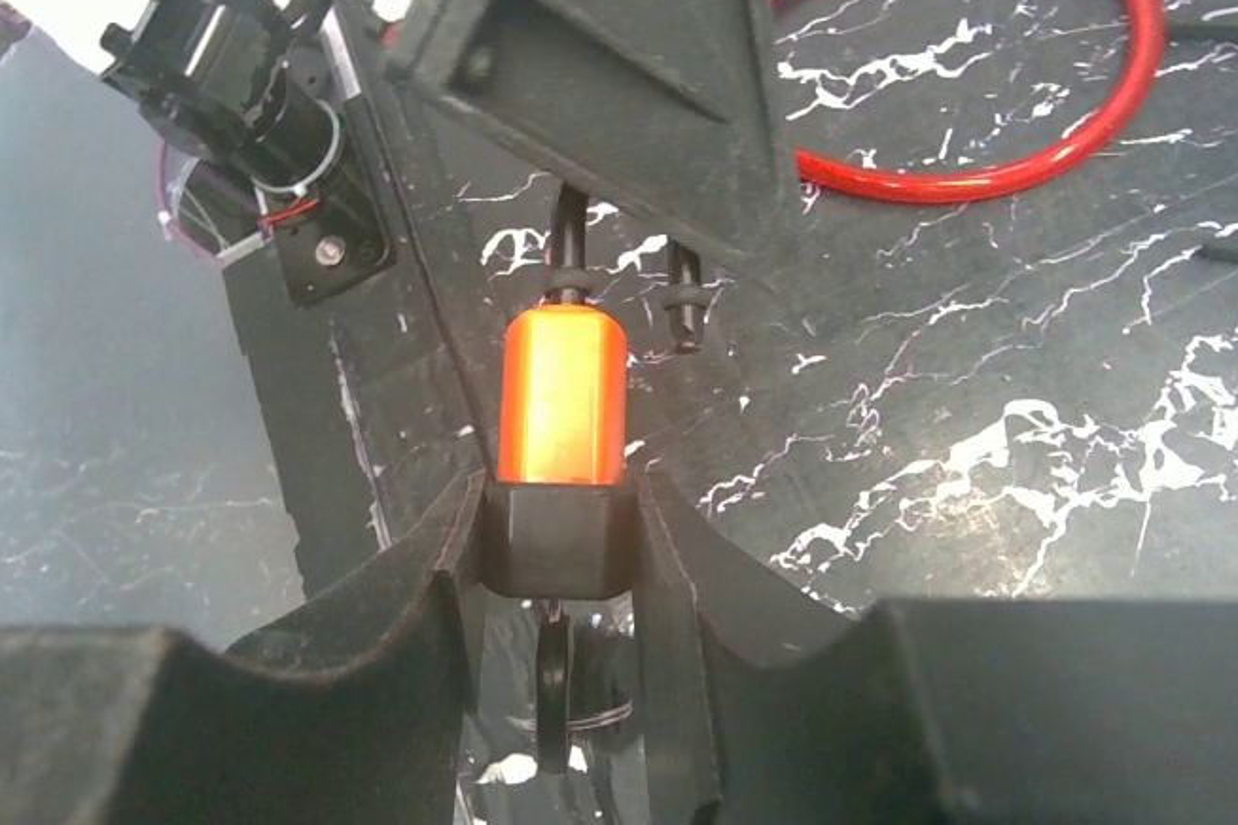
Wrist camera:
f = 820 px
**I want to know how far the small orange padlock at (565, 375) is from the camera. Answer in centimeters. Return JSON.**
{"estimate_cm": 12}

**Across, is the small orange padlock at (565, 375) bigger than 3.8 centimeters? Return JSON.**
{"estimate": false}

